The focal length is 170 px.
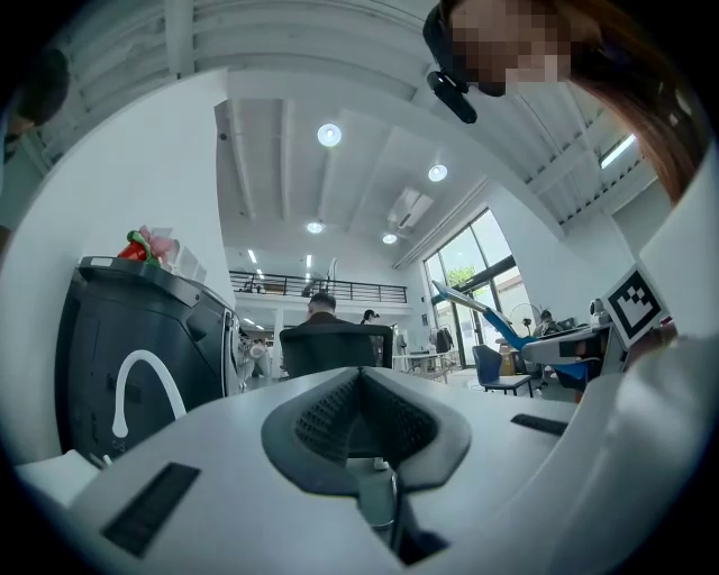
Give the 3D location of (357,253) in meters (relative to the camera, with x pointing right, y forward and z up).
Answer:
(-0.006, 7.444, 1.382)

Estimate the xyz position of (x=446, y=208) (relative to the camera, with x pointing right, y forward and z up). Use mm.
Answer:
(3064, 5226, 2639)

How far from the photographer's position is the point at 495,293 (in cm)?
400.1

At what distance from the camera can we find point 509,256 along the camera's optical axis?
361.3 centimetres

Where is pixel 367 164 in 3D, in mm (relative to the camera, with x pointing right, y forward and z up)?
(315, 4710, 3778)

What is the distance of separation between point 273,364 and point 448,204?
318.02 inches

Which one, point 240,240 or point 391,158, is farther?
point 240,240

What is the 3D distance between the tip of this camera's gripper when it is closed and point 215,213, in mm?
3471

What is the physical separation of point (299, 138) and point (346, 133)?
1424mm

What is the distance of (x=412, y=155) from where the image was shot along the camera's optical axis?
423.4 centimetres

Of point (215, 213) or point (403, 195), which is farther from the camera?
point (403, 195)

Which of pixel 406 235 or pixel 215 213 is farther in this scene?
pixel 406 235

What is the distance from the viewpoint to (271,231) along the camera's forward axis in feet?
20.553

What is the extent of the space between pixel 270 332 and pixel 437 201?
328.15 inches

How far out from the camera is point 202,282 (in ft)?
6.597

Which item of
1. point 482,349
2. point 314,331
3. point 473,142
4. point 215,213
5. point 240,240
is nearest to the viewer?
point 314,331

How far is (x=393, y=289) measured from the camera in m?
7.540

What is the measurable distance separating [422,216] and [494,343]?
509.7cm

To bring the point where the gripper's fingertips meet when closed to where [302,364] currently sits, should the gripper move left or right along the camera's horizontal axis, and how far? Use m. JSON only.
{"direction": "left", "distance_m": 0.250}

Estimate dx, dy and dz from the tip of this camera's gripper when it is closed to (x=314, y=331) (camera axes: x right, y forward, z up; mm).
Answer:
(-188, 562, -141)

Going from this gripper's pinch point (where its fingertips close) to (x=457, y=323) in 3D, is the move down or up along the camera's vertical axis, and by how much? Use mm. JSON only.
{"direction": "down", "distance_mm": 1281}

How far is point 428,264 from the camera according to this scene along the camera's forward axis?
6827 mm

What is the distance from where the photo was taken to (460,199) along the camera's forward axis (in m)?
4.663

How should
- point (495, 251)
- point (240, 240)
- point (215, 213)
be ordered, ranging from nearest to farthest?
point (215, 213) < point (495, 251) < point (240, 240)

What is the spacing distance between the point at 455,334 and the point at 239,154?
8875 mm

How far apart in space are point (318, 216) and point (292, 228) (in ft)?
3.884

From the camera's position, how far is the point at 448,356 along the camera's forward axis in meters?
5.181
